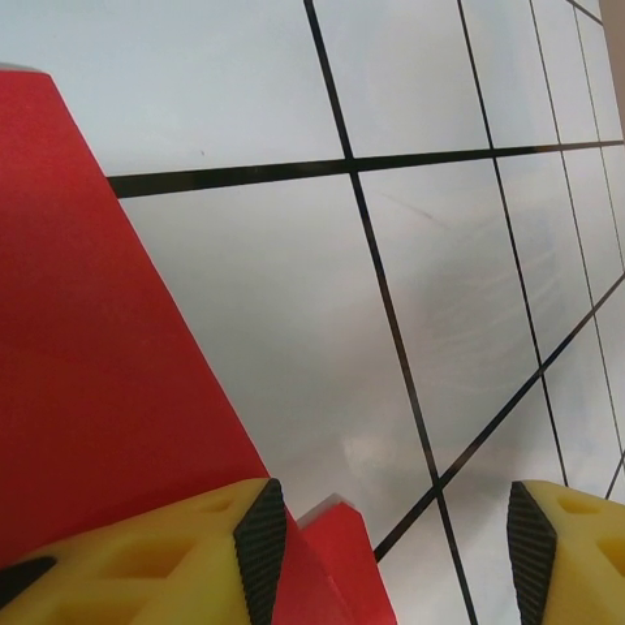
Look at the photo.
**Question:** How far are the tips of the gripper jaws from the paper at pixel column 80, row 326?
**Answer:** Approximately 61 mm.

